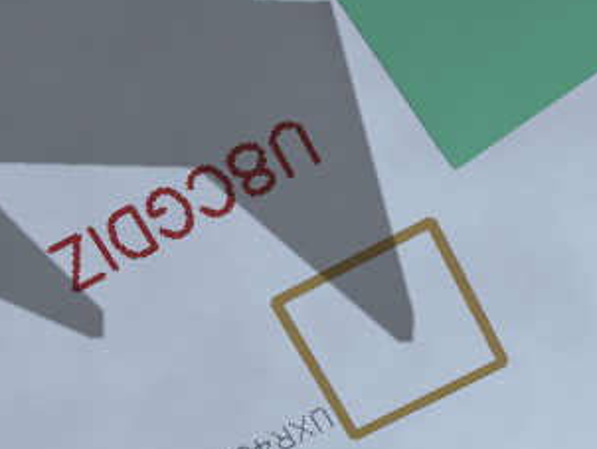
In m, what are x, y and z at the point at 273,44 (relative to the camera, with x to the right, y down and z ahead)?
(-0.006, -0.046, 0.202)

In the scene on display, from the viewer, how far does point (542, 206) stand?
0.210m

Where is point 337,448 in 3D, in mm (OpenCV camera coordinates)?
(11, 65, 230)

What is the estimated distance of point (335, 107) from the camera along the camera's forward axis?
20.5 centimetres

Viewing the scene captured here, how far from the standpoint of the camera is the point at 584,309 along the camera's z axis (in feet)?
0.711

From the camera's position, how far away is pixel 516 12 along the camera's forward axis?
0.620 feet

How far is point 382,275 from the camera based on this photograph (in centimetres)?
21.6

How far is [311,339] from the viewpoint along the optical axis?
22.1 centimetres

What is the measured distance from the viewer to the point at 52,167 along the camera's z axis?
21.2 cm

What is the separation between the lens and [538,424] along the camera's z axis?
0.226 m

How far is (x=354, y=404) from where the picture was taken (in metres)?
0.226

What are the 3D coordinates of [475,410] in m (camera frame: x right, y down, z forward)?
(0.051, 0.054, 0.225)
